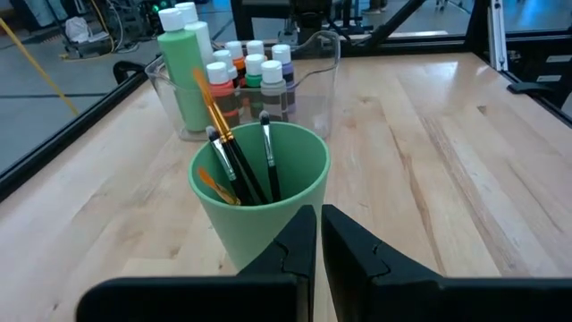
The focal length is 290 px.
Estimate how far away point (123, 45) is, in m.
4.015
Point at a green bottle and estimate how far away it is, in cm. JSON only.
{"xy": [177, 40], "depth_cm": 36.5}
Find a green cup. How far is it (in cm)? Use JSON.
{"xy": [247, 224], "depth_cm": 15.6}
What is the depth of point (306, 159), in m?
0.207
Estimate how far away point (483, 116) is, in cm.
42.8
